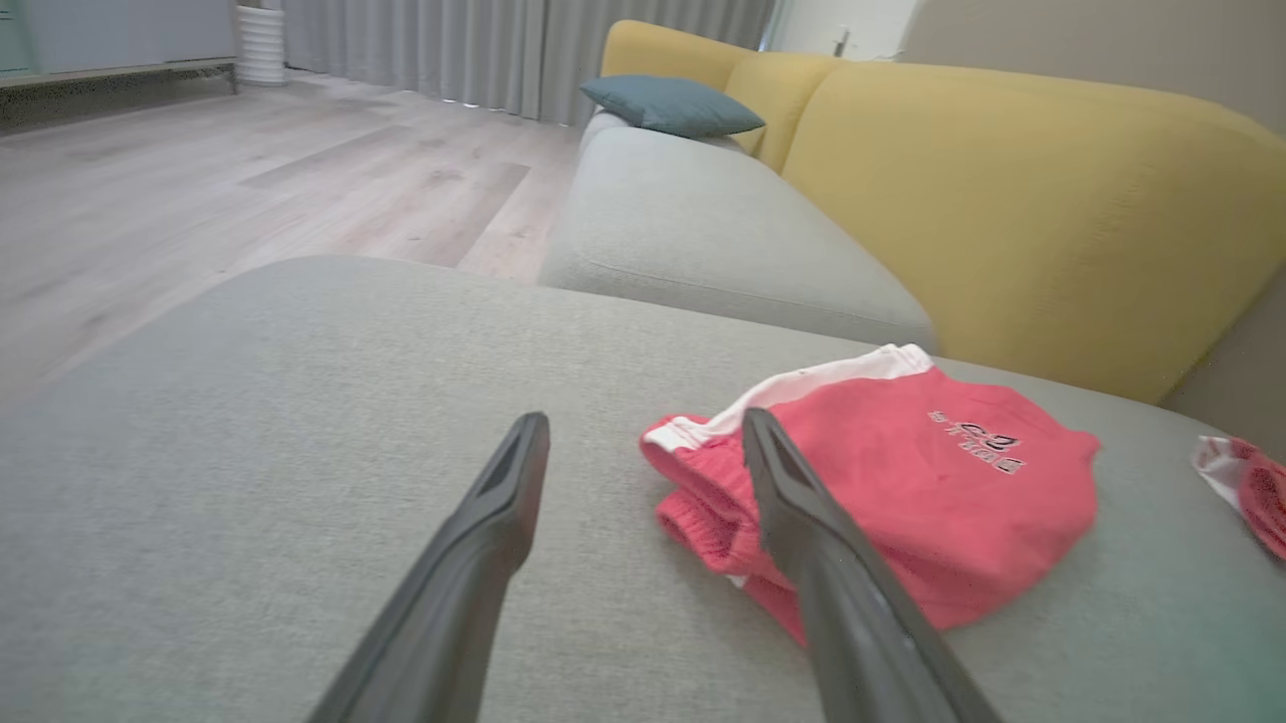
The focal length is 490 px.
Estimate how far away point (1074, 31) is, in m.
0.930
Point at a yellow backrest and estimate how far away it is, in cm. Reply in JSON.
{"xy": [1004, 200], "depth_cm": 66.1}
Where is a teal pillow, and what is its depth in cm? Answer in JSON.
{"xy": [667, 106], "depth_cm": 151.1}
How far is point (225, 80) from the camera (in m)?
2.439
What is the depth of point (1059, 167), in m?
0.586
